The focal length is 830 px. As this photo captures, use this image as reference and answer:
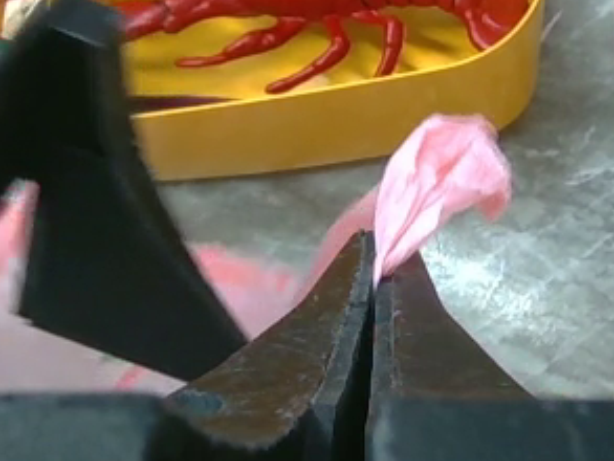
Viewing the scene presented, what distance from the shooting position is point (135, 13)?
0.483m

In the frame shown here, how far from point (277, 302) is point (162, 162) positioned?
0.332ft

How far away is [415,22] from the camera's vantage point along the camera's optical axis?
1.546 ft

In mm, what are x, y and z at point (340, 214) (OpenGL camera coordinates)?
(20, 10, -475)

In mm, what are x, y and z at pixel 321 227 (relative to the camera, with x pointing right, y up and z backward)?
(9, 2, -478)

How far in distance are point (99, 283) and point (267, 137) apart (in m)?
0.206

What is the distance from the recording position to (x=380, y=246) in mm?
133

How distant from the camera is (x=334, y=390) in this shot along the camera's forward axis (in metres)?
0.082

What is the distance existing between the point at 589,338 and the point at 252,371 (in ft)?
1.170

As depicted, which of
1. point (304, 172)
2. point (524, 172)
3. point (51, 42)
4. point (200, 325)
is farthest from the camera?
point (304, 172)

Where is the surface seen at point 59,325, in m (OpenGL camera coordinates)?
(-0.070, -0.027, -0.251)

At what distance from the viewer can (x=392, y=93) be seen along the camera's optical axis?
0.378m

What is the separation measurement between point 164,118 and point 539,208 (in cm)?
20.1

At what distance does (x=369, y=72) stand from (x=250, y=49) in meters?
0.071

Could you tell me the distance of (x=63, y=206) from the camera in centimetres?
22.5

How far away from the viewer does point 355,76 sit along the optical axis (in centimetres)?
47.8

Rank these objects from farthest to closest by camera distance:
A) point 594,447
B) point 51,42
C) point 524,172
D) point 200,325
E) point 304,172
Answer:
point 304,172 → point 524,172 → point 200,325 → point 51,42 → point 594,447

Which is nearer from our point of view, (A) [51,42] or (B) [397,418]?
(B) [397,418]

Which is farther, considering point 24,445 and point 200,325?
point 200,325

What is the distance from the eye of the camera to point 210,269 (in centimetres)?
49.3

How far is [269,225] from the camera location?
0.489m
